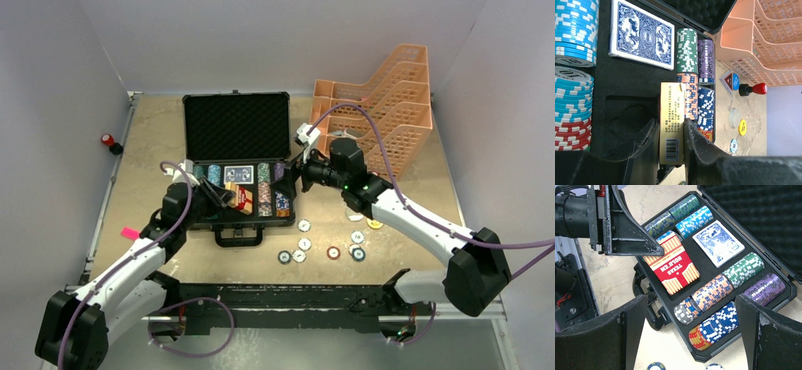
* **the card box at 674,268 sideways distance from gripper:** 0.03 m to the left
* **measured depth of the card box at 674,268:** 0.29 m
